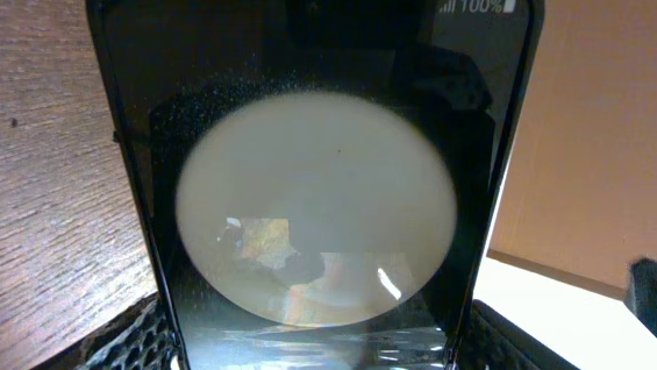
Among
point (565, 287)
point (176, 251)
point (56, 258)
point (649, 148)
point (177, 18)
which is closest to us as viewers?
point (177, 18)

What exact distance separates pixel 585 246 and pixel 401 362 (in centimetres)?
93.7

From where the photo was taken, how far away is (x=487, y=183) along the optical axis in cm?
7.4

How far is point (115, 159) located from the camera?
0.412 ft

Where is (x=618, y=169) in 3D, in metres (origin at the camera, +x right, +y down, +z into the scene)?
(0.583, -0.032, 0.762)

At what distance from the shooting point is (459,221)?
0.257 ft

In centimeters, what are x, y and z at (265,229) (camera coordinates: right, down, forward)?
(-1.3, 0.9, 8.0)

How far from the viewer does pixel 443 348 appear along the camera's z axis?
93 millimetres

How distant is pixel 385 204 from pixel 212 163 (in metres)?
0.035

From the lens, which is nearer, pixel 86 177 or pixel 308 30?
pixel 308 30

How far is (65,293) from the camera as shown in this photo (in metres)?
0.119

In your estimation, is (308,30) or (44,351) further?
(44,351)

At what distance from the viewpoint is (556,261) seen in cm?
89.1

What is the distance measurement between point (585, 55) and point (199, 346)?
0.864m

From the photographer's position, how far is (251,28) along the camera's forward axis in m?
0.061

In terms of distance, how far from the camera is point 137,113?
6.8 cm

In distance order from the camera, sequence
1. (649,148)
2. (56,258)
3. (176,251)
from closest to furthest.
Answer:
(176,251) → (56,258) → (649,148)

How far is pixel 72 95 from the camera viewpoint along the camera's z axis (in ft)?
0.357

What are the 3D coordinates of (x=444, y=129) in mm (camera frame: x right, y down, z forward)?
(21, -10, 70)

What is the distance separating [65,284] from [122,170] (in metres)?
0.040

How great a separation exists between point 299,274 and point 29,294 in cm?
8.6

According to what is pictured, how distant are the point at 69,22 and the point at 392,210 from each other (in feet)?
0.339

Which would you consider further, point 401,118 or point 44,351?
point 44,351
